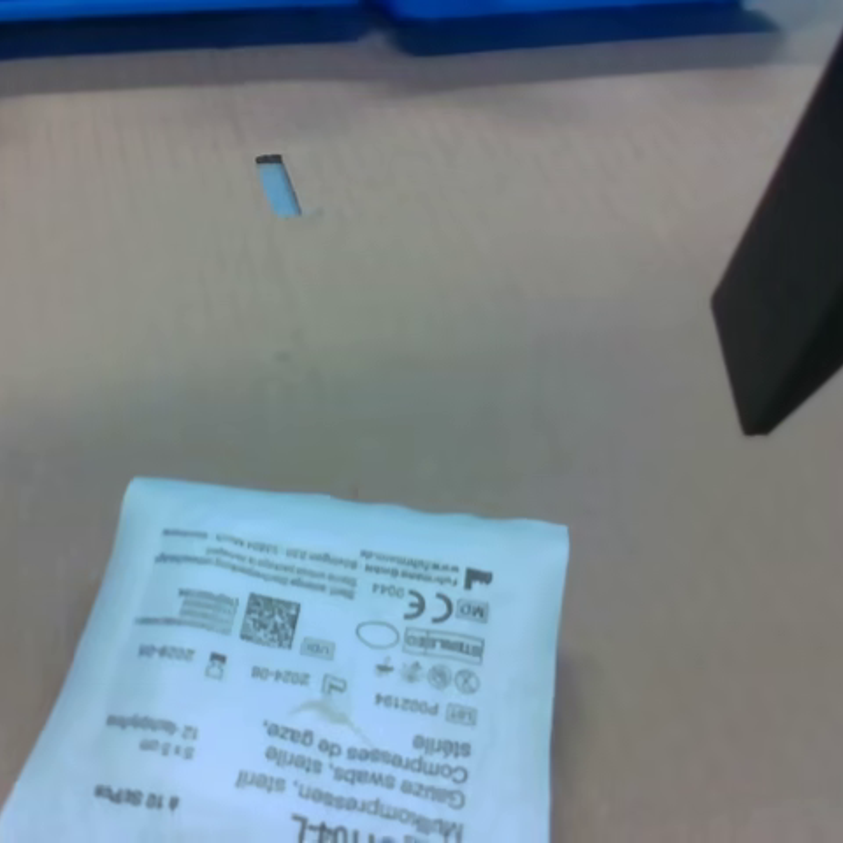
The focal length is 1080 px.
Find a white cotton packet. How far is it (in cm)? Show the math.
Position in the image: (308, 668)
Endpoints: (74, 660), (552, 694)
Span in the image = √((552 - 74)² + (694 - 660)²) = 479 px
Real span ≈ 7.2 cm
Distance from the camera = focal length × real span / span in the image = 1080 × 7.2 / 479 = 16.2 cm
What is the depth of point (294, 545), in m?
0.174
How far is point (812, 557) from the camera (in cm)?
21.9
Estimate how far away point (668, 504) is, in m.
0.226
